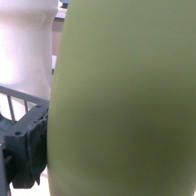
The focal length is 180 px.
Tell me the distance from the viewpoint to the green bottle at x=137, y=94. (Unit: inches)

2 in

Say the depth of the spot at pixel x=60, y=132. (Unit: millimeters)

61 mm

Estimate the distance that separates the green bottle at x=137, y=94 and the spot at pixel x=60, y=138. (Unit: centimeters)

3 cm

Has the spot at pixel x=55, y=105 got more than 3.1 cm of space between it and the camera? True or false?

True

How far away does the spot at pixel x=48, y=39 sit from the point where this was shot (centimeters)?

22 cm

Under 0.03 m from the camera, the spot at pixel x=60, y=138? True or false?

False

